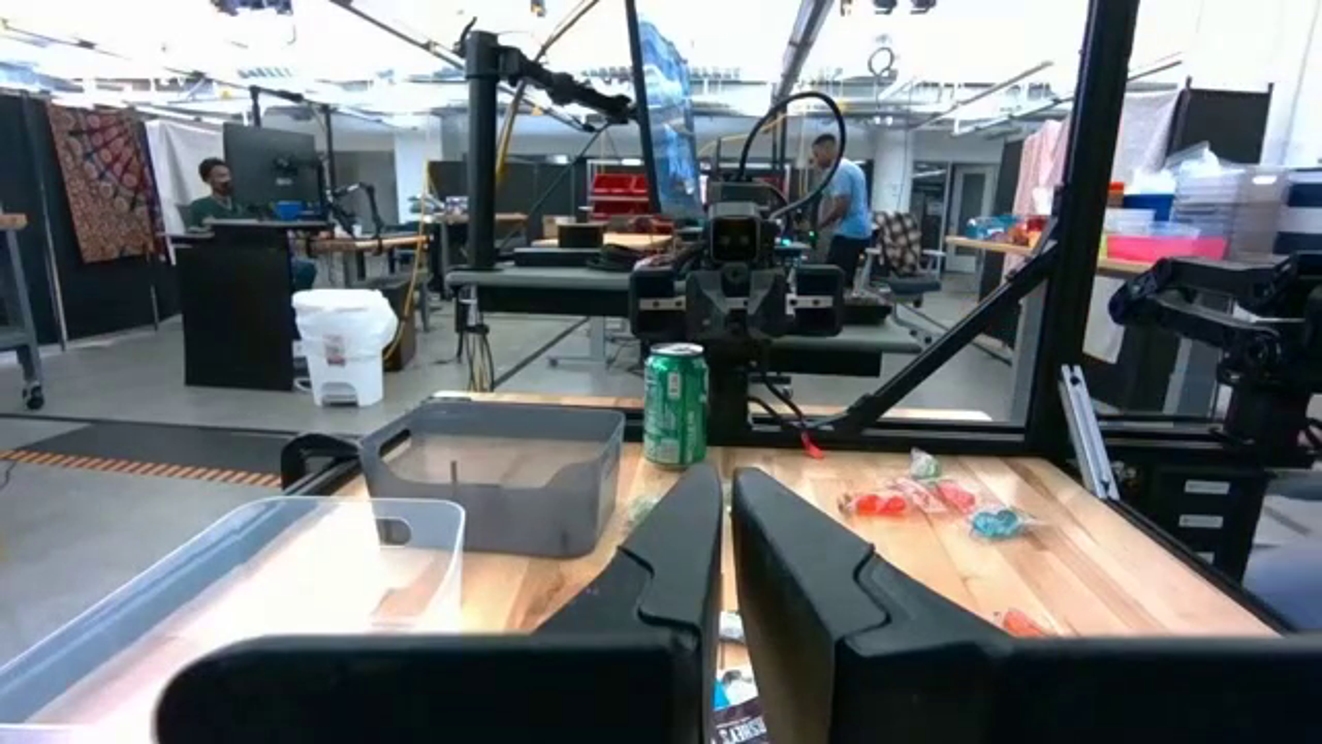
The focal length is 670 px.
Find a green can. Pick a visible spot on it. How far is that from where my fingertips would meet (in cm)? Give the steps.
Where the fingertips would meet: at (729, 495), depth ~ 11.0 cm
Green can: at (676, 406), depth ~ 66.7 cm
Forward = object depth - fingertip depth = 66.7 - 11.0 = 55.7 cm
Right of the fingertips ~ -0.1 cm
Down from the fingertips ~ 0.9 cm
Distance = sqrt(forward**2 + right**2 + down**2) = sqrt(55.7**2 + (-0.1)**2 + 0.9**2) = 55.7 cm
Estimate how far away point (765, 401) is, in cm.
81.6
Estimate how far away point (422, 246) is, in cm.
468.5
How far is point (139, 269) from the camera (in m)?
4.810
